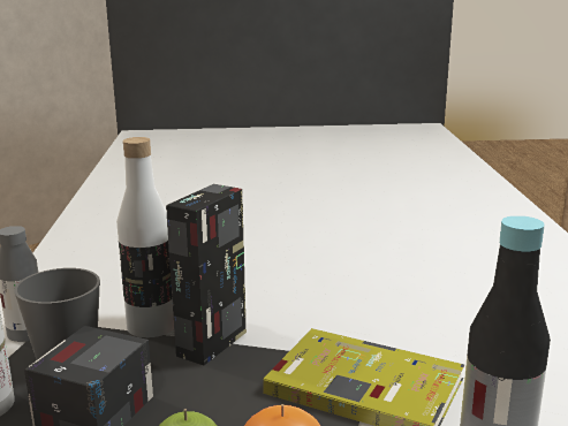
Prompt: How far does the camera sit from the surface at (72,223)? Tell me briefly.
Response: The depth of the surface at (72,223) is 121.1 cm.

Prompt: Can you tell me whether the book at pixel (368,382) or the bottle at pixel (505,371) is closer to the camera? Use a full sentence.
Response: Between the book at pixel (368,382) and the bottle at pixel (505,371), the lens is nearest to the bottle.

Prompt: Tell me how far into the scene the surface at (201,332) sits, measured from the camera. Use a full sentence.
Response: The range from the camera to the surface at (201,332) is 76.4 cm.

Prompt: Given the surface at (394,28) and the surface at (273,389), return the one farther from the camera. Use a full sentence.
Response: Between the surface at (394,28) and the surface at (273,389), the greater distance from the camera belongs to the surface at (394,28).

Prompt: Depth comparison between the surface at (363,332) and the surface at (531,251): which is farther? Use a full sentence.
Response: Measured from the camera, the farther of the surface at (363,332) and the surface at (531,251) is the surface at (363,332).

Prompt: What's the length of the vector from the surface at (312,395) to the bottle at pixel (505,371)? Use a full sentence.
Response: In the real scene, the surface at (312,395) and the bottle at pixel (505,371) are separated by 21.3 cm, point to point.

